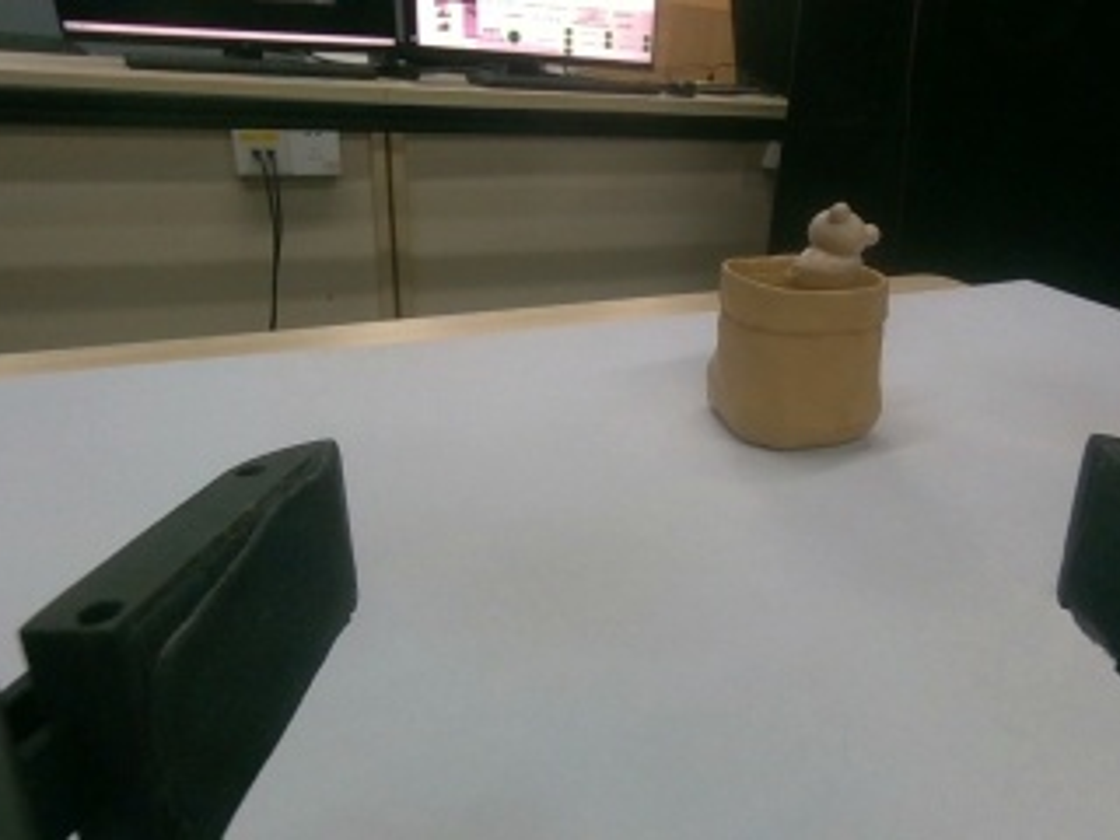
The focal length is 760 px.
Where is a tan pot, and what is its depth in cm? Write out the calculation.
Position in the image: (799, 358)
Edges: (720, 347), (881, 359)
Size in pixels = sqrt((881 - 720)^2 + (359 - 347)^2) = 161 px
Real size: about 7.4 cm
Distance = focal length * real size / size in pixels = 760 * 7.4 / 161 = 34.9 cm
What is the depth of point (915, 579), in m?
0.274
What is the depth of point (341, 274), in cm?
144.7
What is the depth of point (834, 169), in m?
1.450
